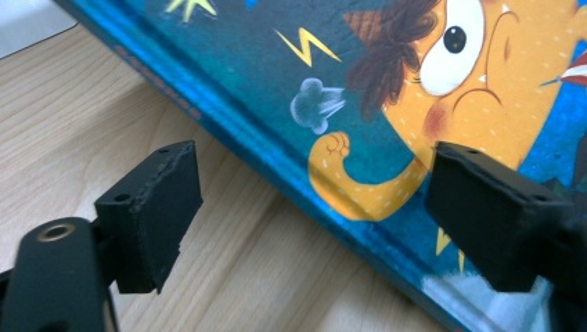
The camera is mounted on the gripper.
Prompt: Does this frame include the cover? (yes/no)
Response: yes

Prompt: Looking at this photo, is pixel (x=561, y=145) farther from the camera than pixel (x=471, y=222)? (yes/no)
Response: yes

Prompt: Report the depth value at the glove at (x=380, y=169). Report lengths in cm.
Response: not in view

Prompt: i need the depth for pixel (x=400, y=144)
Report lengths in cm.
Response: about 9.8 centimeters

